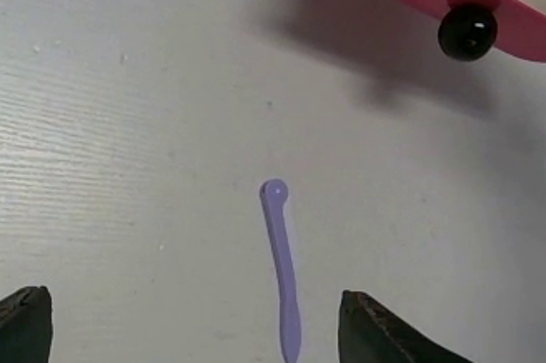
1. How far does the shiny black ball knob at column 470, row 27 sit to either side of the jaws, in centimetres?
right: 14.0 centimeters
2. Operator check: the thin purple stick at column 273, row 190 left or right of TCP?
right
3. How far is it, along the gripper's heading, from the fingertips to the thin purple stick at column 273, row 190, in centimetres?
17.0 centimeters
4. The shiny black ball knob at column 470, row 27 — how far ahead of the fingertips along the approach axis, in centimetres?
22.3 centimeters
